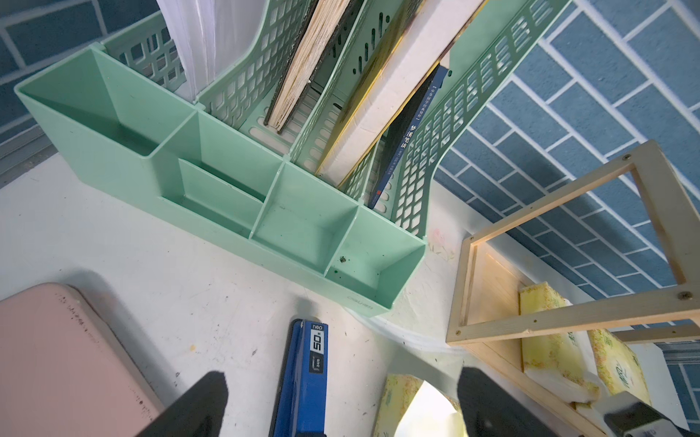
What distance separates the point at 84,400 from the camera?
0.522ft

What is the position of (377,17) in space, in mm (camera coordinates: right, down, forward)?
(49, -283, 342)

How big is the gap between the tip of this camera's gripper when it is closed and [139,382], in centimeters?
17.1

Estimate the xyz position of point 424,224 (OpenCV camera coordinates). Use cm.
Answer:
(9.1, -0.9, 26.8)

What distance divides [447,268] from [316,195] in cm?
25.3

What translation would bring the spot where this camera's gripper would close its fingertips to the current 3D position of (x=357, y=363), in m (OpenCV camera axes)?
(0.016, 0.081, 0.171)

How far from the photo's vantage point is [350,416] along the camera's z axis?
0.799 feet

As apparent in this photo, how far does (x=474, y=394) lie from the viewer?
0.262 ft

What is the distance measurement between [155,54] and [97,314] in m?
0.23

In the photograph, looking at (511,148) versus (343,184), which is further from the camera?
(511,148)

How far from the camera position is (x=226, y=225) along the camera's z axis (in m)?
0.26

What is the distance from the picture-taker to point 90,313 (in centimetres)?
18.0

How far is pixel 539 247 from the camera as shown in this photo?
1.723 ft

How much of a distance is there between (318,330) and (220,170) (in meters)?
0.18

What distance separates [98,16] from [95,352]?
1.098 feet

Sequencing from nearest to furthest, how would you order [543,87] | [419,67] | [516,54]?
[419,67]
[516,54]
[543,87]

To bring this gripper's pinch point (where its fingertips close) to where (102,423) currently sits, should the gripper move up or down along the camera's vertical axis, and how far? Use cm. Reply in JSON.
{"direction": "down", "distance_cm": 6.4}

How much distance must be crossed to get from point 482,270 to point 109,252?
45.8 cm

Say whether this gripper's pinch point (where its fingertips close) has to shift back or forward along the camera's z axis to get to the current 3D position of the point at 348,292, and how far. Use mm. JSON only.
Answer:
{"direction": "forward", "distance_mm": 157}

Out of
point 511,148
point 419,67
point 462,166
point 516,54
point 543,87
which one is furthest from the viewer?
point 462,166

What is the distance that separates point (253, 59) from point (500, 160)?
0.41m

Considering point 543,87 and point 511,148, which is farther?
point 511,148

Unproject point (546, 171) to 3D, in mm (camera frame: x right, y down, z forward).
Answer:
(346, -99, 414)

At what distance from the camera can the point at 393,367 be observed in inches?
11.10

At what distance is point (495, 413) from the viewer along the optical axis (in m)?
0.07

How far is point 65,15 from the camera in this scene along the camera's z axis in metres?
0.25
